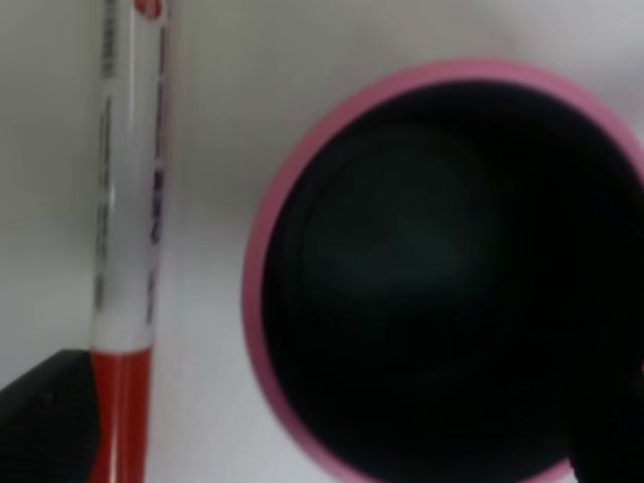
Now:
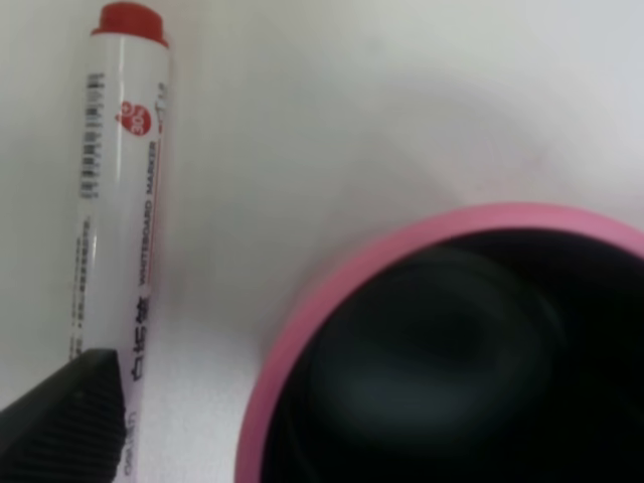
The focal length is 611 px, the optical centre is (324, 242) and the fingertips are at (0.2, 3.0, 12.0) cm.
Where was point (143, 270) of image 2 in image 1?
[158, 145]
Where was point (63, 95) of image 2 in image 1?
out of view
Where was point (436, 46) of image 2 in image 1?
out of view
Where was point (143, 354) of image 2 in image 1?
[160, 219]
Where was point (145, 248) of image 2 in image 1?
[159, 125]
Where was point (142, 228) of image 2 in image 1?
[156, 107]
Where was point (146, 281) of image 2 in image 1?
[160, 155]
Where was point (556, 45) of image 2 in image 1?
out of view
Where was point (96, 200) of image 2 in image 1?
[116, 79]
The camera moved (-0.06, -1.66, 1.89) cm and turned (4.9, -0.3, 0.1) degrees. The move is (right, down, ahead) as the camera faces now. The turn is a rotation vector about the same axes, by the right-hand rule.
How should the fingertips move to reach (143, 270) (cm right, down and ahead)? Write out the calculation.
Same point in image 1: (158, 145)
Lens distortion: small
With the camera's turn undone = (158, 145) rotated by (-4.9, 0.3, -0.1) degrees = (163, 198)
Disparity in y = 198 - 270 = -72 px
Pixels from centre = 198 - 242 = -44 px
Depth = (focal length × move down - pixels from centre × move ahead) / disparity = (611 × (-1.66) - (-44) × 1.89) / (-72) = (-1014.26 - (-83.16)) / (-72) = -931.1 / (-72) = 12.9 cm
Right of the camera = (x - centre x) × depth / focal length = (143 - 324) × 12.9 / 611 = -3.8 cm
Down from the camera = (y - centre y) × depth / focal length = (270 - 242) × 12.9 / 611 = 0.6 cm
Offset = (right, down, depth) - fingertips = (-3.8, 0.6, 12.9) - (0.2, 3.0, 12.0) = (-4.0, -2.4, 0.9) cm
Between the fingers? no
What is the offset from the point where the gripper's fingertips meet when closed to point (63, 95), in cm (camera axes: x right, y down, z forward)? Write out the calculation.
Same point in image 1: out of view, so can't triangulate
Depth by eye ≈ 14.0 cm
Right of the camera = (x - centre x) × depth / focal length = (63 - 324) × 14.0 / 611 = -6.0 cm
Down from the camera = (y - centre y) × depth / focal length = (95 - 242) × 14.0 / 611 = -3.4 cm
Offset = (right, down, depth) - fingertips = (-6.0, -3.4, 14.0) - (0.2, 3.0, 12.0) = (-6.2, -6.4, 2.0) cm
Between the fingers? no
